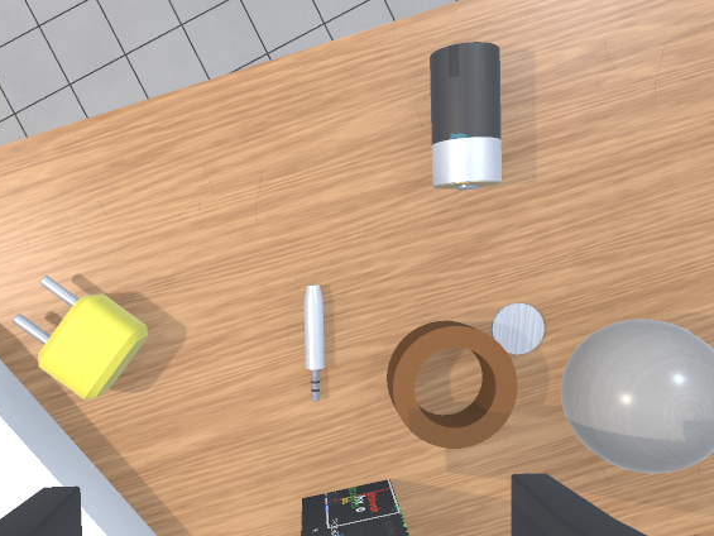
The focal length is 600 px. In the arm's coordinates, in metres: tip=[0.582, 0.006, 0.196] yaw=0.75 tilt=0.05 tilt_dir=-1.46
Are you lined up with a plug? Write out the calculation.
Plug: pixel (314, 336)
Spot straight below the gripper: (304, 399)
Error right in the picture ≈ 0.004 m
Error up in the picture ≈ 0.028 m
Picture right, in the arm's axes = (cos(yaw), sin(yaw)) = (cos(0.75), sin(0.75)) = (0.732, 0.682)
Picture up, in the arm's axes = (-sin(yaw), cos(yaw)) = (-0.682, 0.732)
Move = error right × picture right + error up × picture up = 0.004 × (0.732, 0.682) + 0.028 × (-0.682, 0.732) = (-0.016, 0.023) m
Goal = tip + move = (0.582, 0.006) + (-0.016, 0.023) = (0.566, 0.029) m
Distance to move = √((-0.016)² + 0.023²) = 0.028 m
Lined up (within 0.02 m)? 0.028 ≥ 0.02, so no
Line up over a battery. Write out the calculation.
Battery: pixel (465, 115)
Spot straight below the gripper: (304, 399)
Error right in the picture ≈ 0.060 m
Error up in the picture ≈ 0.110 m
Picture right, in the arm's axes = (cos(yaw), sin(yaw)) = (cos(0.75), sin(0.75)) = (0.732, 0.682)
Picture up, in the arm's axes = (-sin(yaw), cos(yaw)) = (-0.682, 0.732)
Move = error right × picture right + error up × picture up = 0.060 × (0.732, 0.682) + 0.110 × (-0.682, 0.732) = (-0.031, 0.121) m
Goal = tip + move = (0.582, 0.006) + (-0.031, 0.121) = (0.551, 0.127) m
Distance to move = √((-0.031)² + 0.121²) = 0.125 m
Already lined up (within 0.02 m)? 0.125 ≥ 0.02, so no
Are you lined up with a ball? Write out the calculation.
Ball: pixel (642, 396)
Spot straight below the gripper: (304, 399)
Error right in the picture ≈ 0.113 m
Error up in the picture ≈ 0.013 m
Picture right, in the arm's axes = (cos(yaw), sin(yaw)) = (cos(0.75), sin(0.75)) = (0.732, 0.682)
Picture up, in the arm's axes = (-sin(yaw), cos(yaw)) = (-0.682, 0.732)
Move = error right × picture right + error up × picture up = 0.113 × (0.732, 0.682) + 0.013 × (-0.682, 0.732) = (0.074, 0.087) m
Goal = tip + move = (0.582, 0.006) + (0.074, 0.087) = (0.656, 0.093) m
Distance to move = √(0.074² + 0.087²) = 0.114 m
Lined up (within 0.02 m)? 0.114 ≥ 0.02, so no
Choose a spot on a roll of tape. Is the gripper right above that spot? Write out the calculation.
Roll of tape: pixel (482, 407)
Spot straight below the gripper: (304, 399)
Error right in the picture ≈ 0.071 m
Error up in the picture ≈ -0.001 m
Picture right, in the arm's axes = (cos(yaw), sin(yaw)) = (cos(0.75), sin(0.75)) = (0.732, 0.682)
Picture up, in the arm's axes = (-sin(yaw), cos(yaw)) = (-0.682, 0.732)
Move = error right × picture right + error up × picture up = 0.071 × (0.732, 0.682) + (-0.001) × (-0.682, 0.732) = (0.053, 0.048) m
Goal = tip + move = (0.582, 0.006) + (0.053, 0.048) = (0.635, 0.054) m
Distance to move = √(0.053² + 0.048²) = 0.072 m
Lined up (within 0.02 m)? 0.072 ≥ 0.02, so no
